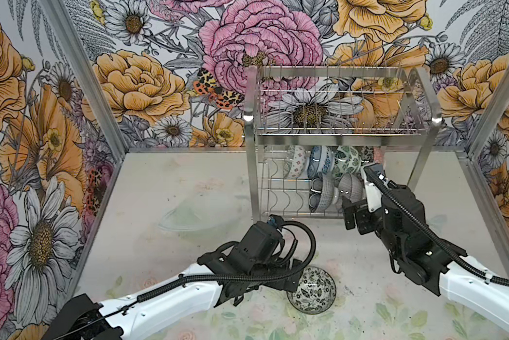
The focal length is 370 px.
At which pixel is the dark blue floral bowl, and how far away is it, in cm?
(315, 184), 106.1 cm
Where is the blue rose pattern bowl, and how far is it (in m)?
(315, 155), 1.140 m
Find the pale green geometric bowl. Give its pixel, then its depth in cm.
(296, 153), 103.9 cm
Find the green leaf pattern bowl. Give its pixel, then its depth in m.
(349, 160), 1.045 m
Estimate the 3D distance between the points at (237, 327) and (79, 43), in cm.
82.1
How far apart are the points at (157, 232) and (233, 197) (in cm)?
23.3
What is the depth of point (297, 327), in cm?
86.5
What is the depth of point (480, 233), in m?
1.049
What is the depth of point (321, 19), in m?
0.939
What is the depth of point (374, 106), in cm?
115.1
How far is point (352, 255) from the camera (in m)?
0.990
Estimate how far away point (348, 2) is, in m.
0.908
